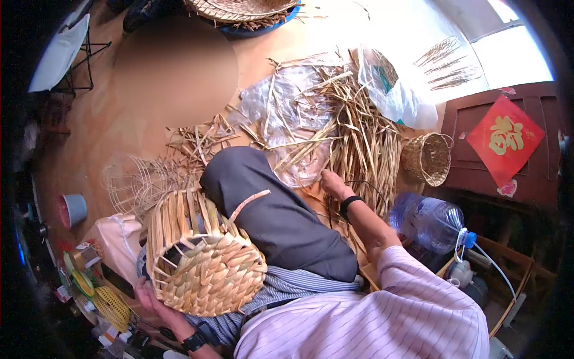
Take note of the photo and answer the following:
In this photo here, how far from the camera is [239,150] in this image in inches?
13.74

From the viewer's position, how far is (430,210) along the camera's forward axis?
23.37 inches

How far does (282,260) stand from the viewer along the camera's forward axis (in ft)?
1.10

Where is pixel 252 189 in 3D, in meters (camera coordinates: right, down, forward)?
(-0.070, 0.010, 0.323)

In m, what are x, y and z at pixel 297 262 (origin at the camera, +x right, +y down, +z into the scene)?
(0.013, 0.155, 0.340)

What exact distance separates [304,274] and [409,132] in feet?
3.01

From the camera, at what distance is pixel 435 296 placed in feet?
0.48

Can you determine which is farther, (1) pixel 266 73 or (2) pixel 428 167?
(2) pixel 428 167

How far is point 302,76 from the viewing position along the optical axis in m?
0.71

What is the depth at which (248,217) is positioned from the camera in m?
0.33

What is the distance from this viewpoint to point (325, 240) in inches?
14.26

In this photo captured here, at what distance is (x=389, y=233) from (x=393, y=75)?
754 mm

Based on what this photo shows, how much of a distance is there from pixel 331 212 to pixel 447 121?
100.9cm

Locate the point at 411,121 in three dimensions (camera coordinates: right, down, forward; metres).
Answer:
(0.593, -0.307, 0.725)

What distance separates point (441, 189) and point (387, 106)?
1.988 feet

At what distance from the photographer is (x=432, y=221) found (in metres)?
0.56

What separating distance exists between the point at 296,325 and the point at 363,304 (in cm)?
11.3

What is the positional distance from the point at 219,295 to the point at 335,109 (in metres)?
0.78

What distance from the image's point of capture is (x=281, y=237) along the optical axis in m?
0.33
